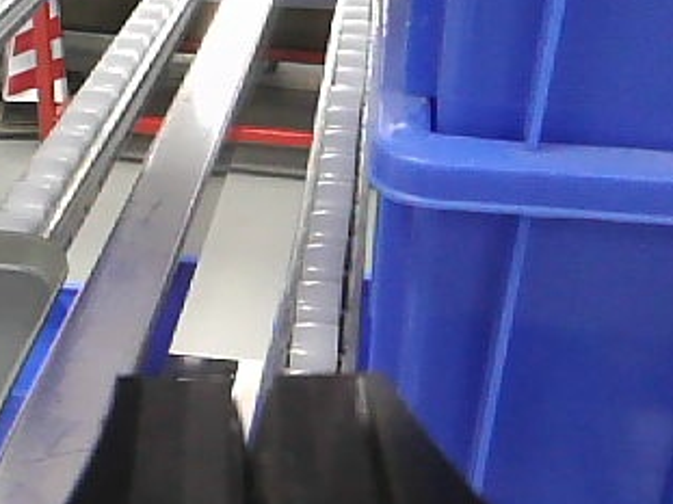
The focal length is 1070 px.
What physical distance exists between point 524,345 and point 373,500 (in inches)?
9.63

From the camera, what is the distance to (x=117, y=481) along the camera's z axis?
0.09 m

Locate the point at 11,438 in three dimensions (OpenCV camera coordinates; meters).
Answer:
(-0.114, 0.065, 0.374)

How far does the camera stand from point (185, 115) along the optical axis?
71.1 centimetres

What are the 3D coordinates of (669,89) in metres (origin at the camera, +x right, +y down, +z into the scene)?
(0.087, -0.043, 0.290)

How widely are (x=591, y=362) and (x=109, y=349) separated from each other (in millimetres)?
184

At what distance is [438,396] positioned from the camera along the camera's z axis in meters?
0.34

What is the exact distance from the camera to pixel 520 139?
302mm

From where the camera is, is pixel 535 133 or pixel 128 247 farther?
pixel 128 247

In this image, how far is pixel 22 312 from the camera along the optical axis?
463 millimetres

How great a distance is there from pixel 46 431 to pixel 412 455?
302 mm

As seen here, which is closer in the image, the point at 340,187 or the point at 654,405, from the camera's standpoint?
the point at 654,405

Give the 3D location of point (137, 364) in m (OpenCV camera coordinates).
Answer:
(-0.080, 0.045, 0.429)

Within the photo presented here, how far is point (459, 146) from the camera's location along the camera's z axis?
0.29 m

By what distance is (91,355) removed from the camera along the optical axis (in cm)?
41.3

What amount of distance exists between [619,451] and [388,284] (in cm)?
9.0

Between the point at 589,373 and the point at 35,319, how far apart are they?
0.792 ft

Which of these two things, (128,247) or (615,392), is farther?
(128,247)

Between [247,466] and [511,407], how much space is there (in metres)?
0.26

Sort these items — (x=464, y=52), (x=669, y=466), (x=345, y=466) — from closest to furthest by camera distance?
(x=345, y=466)
(x=464, y=52)
(x=669, y=466)

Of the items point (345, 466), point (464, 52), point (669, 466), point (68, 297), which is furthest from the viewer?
point (68, 297)

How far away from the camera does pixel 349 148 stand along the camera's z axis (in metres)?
0.66

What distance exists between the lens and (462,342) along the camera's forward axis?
331 millimetres
